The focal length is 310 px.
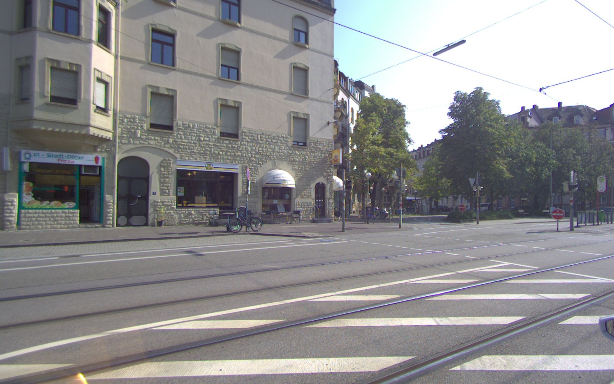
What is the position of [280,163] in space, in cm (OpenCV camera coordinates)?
(-192, -199, 2117)

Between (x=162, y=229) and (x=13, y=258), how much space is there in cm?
627

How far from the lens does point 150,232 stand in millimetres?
13683

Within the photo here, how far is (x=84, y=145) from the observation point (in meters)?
15.4

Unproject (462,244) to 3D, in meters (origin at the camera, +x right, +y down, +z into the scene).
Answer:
(5.33, 1.66, 10.94)

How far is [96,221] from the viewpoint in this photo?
15.6 metres

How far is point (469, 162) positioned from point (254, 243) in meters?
29.7

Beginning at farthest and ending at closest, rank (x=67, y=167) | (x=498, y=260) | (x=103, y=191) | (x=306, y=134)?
(x=306, y=134) > (x=67, y=167) > (x=103, y=191) > (x=498, y=260)

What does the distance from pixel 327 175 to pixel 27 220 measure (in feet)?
55.4

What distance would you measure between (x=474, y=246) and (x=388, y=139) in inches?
1344

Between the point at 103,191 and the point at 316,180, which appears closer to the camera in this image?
the point at 103,191

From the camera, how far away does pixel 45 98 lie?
1382cm

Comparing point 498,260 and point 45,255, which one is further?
point 45,255

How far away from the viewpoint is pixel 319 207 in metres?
23.2

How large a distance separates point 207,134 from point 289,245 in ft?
34.7

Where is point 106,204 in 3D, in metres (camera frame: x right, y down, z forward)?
(-10.19, 0.52, 15.79)

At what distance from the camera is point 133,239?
12484mm

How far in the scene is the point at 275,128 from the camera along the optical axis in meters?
21.1

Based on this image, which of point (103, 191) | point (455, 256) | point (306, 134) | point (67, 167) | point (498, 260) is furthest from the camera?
point (306, 134)

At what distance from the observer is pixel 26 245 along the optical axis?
10753mm

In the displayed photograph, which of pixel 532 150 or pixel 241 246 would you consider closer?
pixel 241 246

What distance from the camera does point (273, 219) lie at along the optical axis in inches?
818

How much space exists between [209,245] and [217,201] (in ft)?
28.6
